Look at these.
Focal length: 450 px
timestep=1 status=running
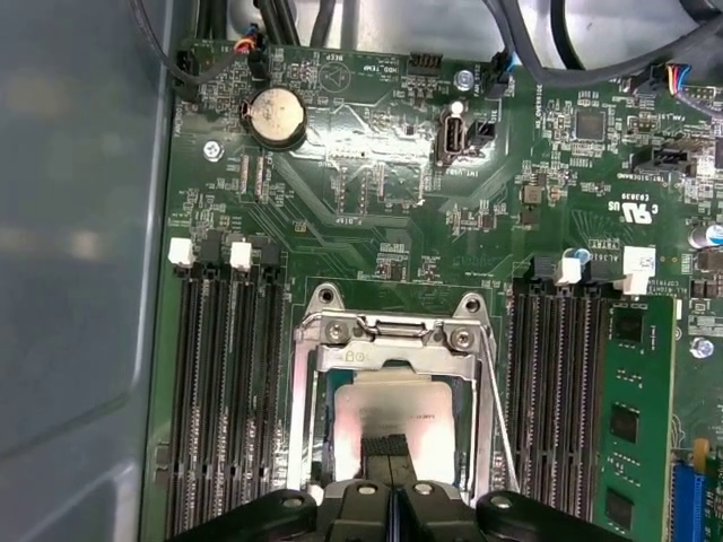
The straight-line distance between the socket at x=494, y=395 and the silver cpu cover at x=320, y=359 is 6.7cm.
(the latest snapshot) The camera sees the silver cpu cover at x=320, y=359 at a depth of 16.1cm.
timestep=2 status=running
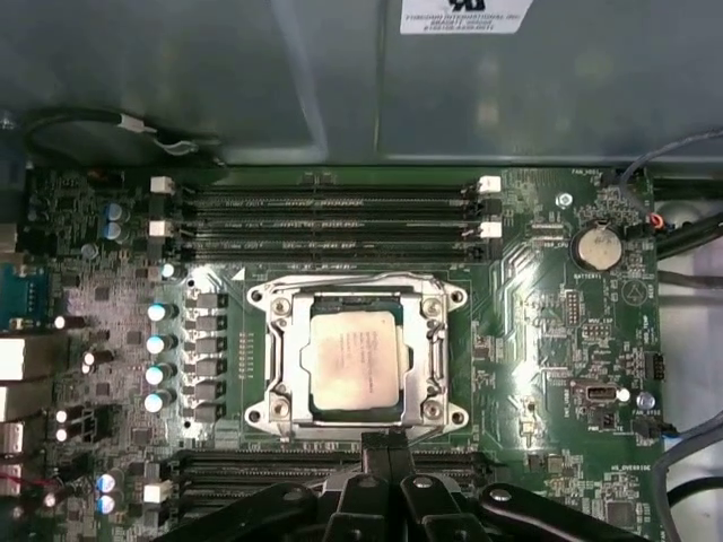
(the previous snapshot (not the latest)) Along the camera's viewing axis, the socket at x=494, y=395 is 16.8cm out.
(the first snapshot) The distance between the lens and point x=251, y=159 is 17.0cm.
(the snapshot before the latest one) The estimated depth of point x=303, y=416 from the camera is 16.5cm.
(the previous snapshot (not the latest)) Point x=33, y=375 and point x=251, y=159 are 10.1cm apart.
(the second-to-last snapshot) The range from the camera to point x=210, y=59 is 17.2cm.
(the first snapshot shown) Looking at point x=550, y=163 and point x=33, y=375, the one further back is point x=550, y=163.
